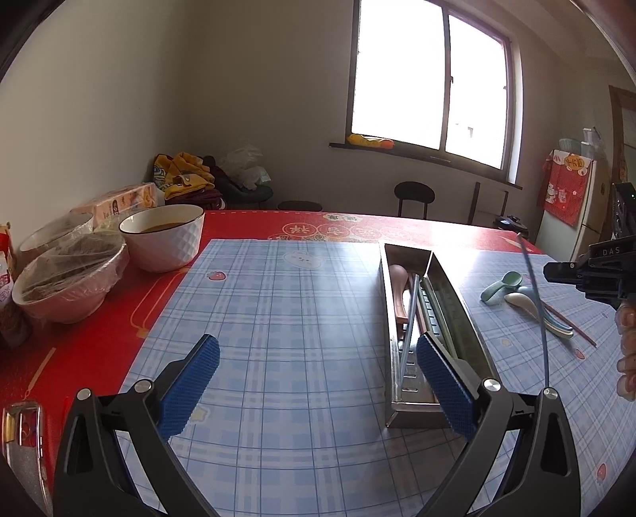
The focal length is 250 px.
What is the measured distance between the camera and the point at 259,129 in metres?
1.116

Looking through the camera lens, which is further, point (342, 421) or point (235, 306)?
point (235, 306)

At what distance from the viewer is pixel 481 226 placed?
4.862 ft

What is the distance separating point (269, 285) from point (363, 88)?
1.424 metres

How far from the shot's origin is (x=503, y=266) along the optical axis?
42.5cm

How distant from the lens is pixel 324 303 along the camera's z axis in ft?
0.945

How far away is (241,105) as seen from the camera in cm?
104.5

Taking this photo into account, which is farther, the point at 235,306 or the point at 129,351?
the point at 235,306

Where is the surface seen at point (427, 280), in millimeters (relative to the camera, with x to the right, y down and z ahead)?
(171, 25, 347)

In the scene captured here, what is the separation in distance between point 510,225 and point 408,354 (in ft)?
4.813

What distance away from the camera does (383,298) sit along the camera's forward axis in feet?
0.980

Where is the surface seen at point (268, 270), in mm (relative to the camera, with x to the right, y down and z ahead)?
(-68, 8, 349)

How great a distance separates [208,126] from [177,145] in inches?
9.02

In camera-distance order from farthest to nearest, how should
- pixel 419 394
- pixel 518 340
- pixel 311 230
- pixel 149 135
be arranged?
pixel 149 135, pixel 311 230, pixel 518 340, pixel 419 394

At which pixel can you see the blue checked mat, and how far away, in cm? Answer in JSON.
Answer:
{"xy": [278, 318], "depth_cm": 25.7}

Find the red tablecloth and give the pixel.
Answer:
[99,318]

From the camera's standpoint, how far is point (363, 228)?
551 millimetres

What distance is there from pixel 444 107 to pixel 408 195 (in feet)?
2.443

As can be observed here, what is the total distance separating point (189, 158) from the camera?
82.5 centimetres
